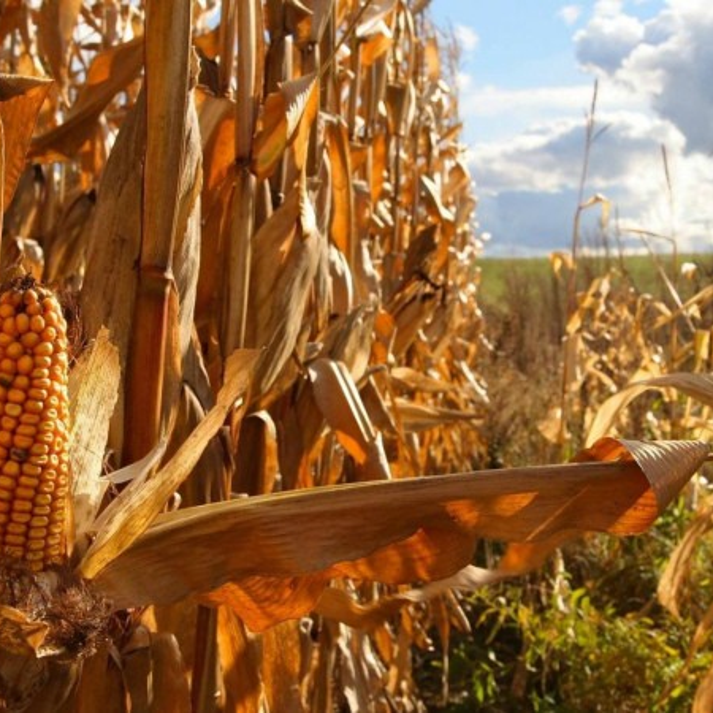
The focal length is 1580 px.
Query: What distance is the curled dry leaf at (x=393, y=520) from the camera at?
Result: The curled dry leaf at (x=393, y=520) sits about 80.8 cm away.
